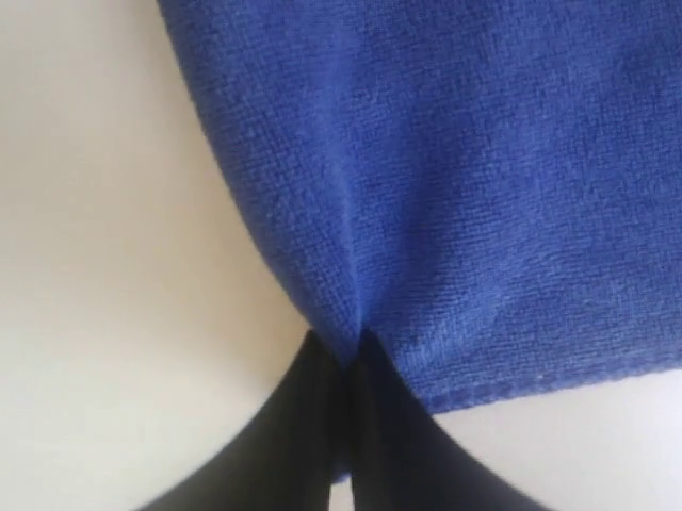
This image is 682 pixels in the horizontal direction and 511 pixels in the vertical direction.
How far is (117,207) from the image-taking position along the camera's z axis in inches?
4.60

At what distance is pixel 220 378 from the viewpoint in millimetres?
125

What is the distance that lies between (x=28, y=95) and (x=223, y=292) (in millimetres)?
59

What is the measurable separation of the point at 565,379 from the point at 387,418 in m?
0.056

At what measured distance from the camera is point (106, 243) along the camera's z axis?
0.119 m

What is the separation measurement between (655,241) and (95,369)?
13.1 centimetres

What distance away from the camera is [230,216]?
11.6 cm

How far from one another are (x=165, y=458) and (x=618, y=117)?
0.131 m

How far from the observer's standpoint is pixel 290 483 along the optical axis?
63mm

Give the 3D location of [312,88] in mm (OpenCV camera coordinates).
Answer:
(-6, -29, 106)

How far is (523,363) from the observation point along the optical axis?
0.384 ft

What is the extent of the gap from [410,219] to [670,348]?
0.064m

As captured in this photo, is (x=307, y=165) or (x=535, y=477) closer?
(x=307, y=165)

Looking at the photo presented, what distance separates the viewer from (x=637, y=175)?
0.115 m

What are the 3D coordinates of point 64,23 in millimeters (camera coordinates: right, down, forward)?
(-57, -43, 109)

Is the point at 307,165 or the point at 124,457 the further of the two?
the point at 124,457

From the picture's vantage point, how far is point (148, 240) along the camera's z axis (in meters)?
0.118

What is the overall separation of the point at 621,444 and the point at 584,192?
0.060m

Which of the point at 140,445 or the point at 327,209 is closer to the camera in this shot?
the point at 327,209

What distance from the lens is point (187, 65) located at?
10.3cm

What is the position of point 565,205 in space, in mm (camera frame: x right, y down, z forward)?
(50, -6, 116)
